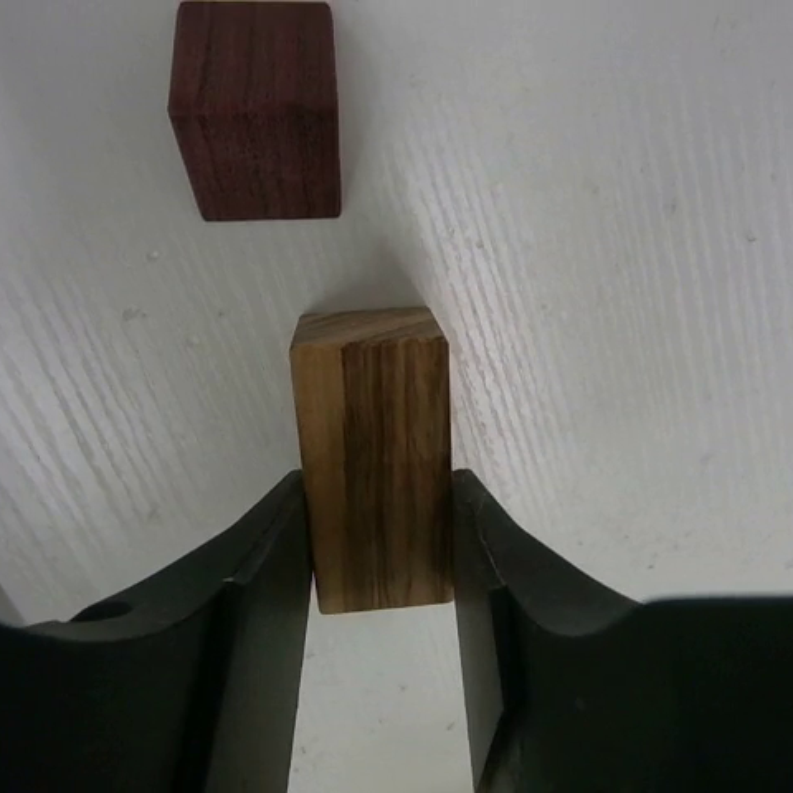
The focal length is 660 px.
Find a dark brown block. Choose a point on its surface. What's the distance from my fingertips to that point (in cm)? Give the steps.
Where the fingertips would meet: pixel (385, 486), depth ≈ 14.9 cm
Dark brown block: pixel (251, 81), depth ≈ 11.5 cm
Ahead = object depth − fingertip depth = 11.5 − 14.9 = -3.4 cm
Right of the fingertips ≈ -2.3 cm
Down from the fingertips ≈ -7.6 cm
Total distance = √(ahead² + right² + down²) = √((-3.4)² + (-2.3)² + (-7.6)²) = 8.6 cm
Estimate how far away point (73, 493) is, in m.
0.154
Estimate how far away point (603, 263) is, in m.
0.150
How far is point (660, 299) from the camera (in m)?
0.155
